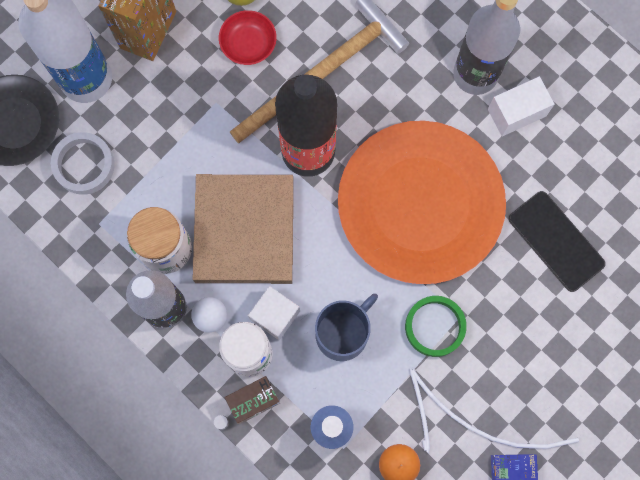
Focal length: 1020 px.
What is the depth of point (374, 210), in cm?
165.0
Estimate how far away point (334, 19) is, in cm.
172.0
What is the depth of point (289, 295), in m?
1.627
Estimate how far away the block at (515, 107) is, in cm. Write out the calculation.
Physical size ~ 9.6 cm
Edges: (493, 118), (548, 93)
Apparent size = sqrt((548 - 493)**2 + (118 - 93)**2) = 60 px
Distance = focal length * physical size / apparent size = 1020 * 9.6 / 60 = 163.2 cm
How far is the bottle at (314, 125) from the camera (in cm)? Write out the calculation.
Physical size ~ 8.1 cm
Edges: (278, 125), (335, 125)
Apparent size = 335 - 278 = 57 px
Distance = focal length * physical size / apparent size = 1020 * 8.1 / 57 = 144.9 cm
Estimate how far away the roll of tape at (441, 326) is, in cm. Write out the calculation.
Physical size ~ 9.5 cm
Edges: (405, 326), (466, 326)
Apparent size = 466 - 405 = 61 px
Distance = focal length * physical size / apparent size = 1020 * 9.5 / 61 = 158.9 cm
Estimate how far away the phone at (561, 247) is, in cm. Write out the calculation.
Physical size ~ 15.8 cm
Edges: (524, 203), (589, 279)
Apparent size = sqrt((589 - 524)**2 + (279 - 203)**2) = 100 px
Distance = focal length * physical size / apparent size = 1020 * 15.8 / 100 = 161.2 cm
